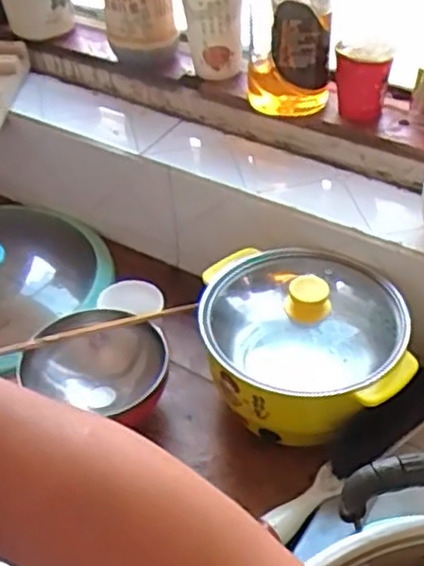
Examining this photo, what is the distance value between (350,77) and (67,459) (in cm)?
60.0

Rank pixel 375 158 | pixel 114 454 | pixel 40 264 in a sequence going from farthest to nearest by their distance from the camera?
pixel 40 264, pixel 375 158, pixel 114 454

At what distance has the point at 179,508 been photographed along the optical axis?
0.268m

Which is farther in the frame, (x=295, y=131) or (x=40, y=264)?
(x=40, y=264)

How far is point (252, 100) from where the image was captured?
824 mm

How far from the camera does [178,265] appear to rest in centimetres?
91.4

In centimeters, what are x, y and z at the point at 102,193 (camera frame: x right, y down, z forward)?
(-13.9, -11.3, 91.4)

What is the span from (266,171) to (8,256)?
332mm

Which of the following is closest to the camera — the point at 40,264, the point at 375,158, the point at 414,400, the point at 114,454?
the point at 114,454

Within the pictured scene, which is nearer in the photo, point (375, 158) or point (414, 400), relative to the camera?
point (414, 400)

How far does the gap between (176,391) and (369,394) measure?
0.228m

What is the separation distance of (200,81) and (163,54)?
0.069 m

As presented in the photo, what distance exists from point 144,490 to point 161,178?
0.607m

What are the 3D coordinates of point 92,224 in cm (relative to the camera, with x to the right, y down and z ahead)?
(-15.7, -7.6, 93.9)

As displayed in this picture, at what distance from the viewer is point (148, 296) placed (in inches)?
30.95

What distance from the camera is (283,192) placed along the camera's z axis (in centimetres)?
88.7

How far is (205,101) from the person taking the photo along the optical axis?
84.5cm

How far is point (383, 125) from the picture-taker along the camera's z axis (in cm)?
77.9

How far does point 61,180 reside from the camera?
37.29 inches

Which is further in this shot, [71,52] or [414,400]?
[71,52]

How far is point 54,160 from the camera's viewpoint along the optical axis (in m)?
0.927

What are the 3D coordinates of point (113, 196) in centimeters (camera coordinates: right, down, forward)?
(-12.3, -10.9, 90.6)

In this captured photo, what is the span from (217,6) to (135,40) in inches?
4.64
